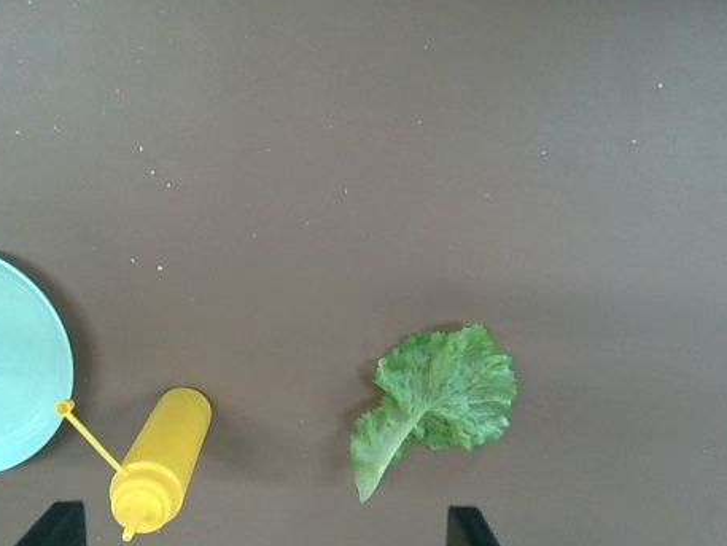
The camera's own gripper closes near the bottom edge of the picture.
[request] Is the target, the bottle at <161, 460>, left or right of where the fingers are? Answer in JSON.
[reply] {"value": "left"}
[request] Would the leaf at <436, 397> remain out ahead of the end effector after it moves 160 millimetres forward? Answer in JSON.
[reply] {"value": true}
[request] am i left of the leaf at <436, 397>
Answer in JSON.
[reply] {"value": true}
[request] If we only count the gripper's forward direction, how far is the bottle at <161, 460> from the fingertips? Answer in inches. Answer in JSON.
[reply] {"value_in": 9.0}
